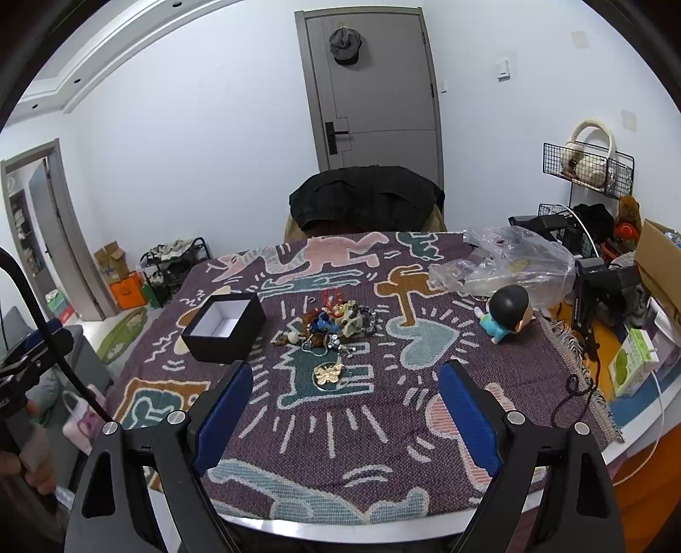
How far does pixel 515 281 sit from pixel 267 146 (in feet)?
5.78

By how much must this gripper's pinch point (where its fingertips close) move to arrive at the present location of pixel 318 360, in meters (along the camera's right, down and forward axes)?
(-0.039, 0.060, 0.241)

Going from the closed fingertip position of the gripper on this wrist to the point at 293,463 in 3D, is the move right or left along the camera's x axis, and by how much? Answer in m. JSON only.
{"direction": "left", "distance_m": 0.058}

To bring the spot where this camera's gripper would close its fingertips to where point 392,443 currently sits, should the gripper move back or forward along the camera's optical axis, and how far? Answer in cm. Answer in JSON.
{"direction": "forward", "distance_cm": 12.0}

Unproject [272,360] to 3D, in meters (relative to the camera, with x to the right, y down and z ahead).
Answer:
(-0.110, 0.102, 0.380)

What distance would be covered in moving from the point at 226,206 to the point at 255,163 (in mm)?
398

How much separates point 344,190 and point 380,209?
133 millimetres

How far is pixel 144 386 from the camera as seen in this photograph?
337 millimetres

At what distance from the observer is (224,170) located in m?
1.62

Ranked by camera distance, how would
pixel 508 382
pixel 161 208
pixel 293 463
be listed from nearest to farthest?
pixel 293 463 < pixel 508 382 < pixel 161 208

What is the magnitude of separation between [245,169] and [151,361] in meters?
1.64

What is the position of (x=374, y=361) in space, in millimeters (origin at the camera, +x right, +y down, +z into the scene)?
(42, 95, 356)

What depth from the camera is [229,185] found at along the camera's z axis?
1.69m

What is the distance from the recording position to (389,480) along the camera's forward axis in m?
0.21

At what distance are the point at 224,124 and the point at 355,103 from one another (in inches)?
36.26

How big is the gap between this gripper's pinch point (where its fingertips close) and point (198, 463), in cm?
8.6

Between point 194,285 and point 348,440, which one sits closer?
point 348,440

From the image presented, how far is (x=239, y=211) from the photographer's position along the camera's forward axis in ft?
5.92

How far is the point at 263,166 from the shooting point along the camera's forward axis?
5.366 ft

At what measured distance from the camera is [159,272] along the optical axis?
1.86 meters

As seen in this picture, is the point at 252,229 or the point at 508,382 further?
the point at 252,229

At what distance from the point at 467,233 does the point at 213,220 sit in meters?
1.91

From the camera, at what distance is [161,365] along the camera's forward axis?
1.265ft

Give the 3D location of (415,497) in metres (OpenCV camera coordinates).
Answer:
(0.070, 0.200, 0.193)

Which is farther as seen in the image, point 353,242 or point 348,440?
point 353,242

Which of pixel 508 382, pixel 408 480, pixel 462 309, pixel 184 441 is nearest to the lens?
pixel 184 441

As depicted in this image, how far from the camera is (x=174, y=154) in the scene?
148.8 cm
